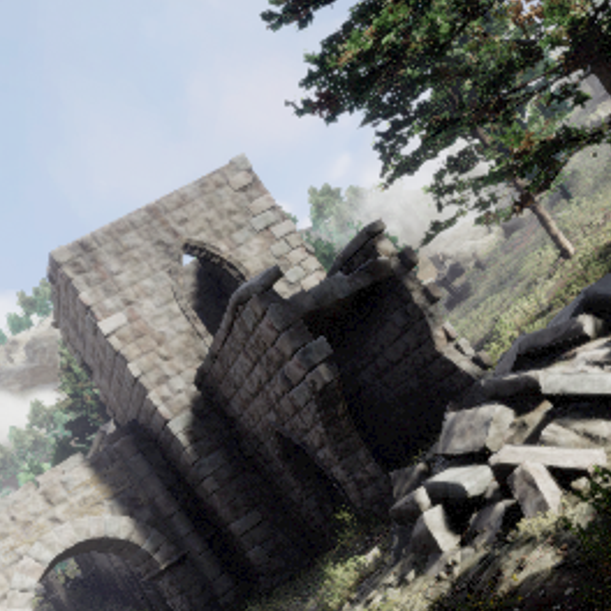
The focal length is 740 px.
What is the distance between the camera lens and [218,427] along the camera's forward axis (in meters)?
17.8

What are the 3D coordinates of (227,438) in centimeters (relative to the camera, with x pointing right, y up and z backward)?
(-191, -333, -1776)

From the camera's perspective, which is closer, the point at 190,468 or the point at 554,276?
the point at 190,468

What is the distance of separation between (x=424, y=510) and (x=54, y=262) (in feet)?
39.6

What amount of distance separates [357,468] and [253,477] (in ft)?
16.3

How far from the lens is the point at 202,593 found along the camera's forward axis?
18.4 m

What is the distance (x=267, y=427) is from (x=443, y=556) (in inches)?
292

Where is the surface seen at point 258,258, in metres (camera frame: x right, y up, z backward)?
(-1.28, 1.07, -20.04)

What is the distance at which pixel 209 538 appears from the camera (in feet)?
62.4

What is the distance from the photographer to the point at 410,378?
1649 cm

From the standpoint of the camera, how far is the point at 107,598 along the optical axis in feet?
118

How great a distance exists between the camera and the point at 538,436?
868cm

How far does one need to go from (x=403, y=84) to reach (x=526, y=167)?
1033cm

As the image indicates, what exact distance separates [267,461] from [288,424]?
2384 millimetres

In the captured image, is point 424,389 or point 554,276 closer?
point 424,389

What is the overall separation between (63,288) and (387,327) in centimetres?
822

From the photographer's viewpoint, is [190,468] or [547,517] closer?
[547,517]

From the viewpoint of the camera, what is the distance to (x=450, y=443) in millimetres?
10123

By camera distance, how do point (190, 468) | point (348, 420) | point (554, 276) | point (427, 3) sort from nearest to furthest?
1. point (427, 3)
2. point (348, 420)
3. point (190, 468)
4. point (554, 276)

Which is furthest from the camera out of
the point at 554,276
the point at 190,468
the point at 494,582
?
the point at 554,276

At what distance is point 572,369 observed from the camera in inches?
360

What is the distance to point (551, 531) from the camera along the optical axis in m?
6.54

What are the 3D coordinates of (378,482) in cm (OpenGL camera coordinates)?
(132, -327, -1315)
